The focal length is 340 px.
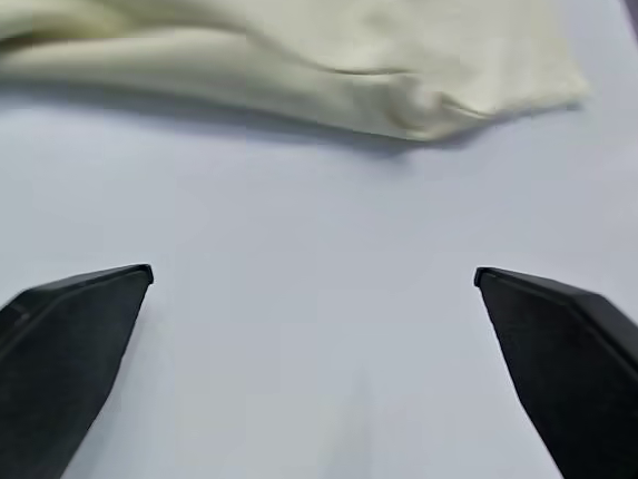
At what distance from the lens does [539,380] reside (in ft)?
0.237

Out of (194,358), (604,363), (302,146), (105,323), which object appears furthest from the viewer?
(302,146)

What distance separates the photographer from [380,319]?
0.163m

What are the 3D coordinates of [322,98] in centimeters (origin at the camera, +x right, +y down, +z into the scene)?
(0.2, -6.6, 16.1)

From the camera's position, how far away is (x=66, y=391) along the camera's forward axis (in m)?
0.066

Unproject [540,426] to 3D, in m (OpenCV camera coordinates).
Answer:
(0.048, 0.040, 0.072)

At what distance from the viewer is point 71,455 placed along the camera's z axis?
66 mm

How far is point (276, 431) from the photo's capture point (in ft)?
0.418

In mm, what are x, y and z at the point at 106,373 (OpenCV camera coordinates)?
(-51, 32, 80)

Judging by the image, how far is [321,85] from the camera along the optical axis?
159 mm

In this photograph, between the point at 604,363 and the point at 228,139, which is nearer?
the point at 604,363

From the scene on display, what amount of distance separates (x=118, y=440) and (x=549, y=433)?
0.387ft

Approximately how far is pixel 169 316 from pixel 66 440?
0.053 m

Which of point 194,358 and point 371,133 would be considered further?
point 371,133

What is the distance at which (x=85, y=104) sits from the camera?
0.117 meters

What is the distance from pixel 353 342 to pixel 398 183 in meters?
0.089

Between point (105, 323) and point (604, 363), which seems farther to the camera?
point (105, 323)

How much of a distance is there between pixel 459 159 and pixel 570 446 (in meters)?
0.180

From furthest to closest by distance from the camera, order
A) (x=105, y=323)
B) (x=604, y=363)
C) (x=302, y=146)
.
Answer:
(x=302, y=146) → (x=105, y=323) → (x=604, y=363)

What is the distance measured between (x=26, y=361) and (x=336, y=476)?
0.406 feet

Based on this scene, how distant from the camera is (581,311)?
0.061 meters

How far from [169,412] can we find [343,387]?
7.0cm

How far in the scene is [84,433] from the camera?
71 millimetres
